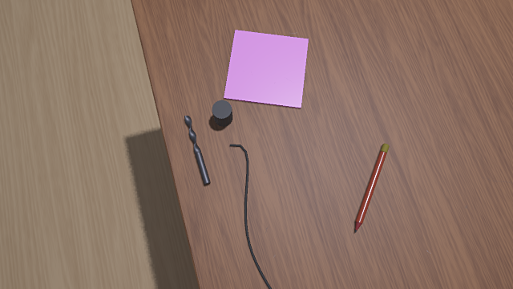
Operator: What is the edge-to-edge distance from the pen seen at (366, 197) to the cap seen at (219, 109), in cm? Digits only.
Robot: 18.4
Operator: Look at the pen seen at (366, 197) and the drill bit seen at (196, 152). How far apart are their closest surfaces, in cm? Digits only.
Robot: 17.7
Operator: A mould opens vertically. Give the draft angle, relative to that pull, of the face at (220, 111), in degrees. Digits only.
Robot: 90
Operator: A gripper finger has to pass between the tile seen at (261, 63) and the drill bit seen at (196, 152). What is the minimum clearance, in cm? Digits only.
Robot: 4.9
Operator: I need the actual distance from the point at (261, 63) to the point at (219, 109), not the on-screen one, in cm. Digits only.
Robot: 9.5
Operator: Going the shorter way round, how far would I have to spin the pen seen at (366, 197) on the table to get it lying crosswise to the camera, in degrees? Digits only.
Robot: 67
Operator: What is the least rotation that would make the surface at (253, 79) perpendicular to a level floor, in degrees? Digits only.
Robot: 90
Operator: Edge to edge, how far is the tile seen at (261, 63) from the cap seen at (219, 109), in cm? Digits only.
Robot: 1.4
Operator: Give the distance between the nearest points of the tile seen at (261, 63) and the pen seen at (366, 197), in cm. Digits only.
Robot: 11.1
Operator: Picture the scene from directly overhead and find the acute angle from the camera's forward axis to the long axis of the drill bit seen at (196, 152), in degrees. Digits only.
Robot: 21
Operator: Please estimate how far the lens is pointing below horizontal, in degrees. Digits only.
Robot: 74
